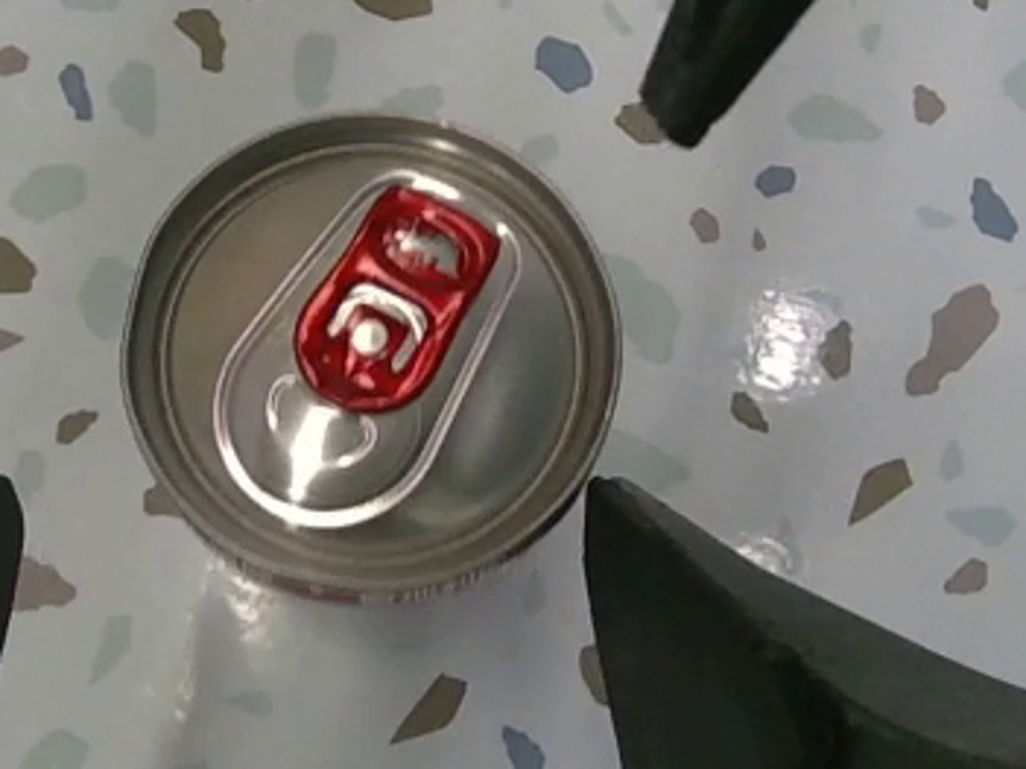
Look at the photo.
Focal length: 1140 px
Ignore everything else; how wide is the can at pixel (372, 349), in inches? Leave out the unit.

2.0

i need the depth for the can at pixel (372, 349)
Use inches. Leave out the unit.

4.6

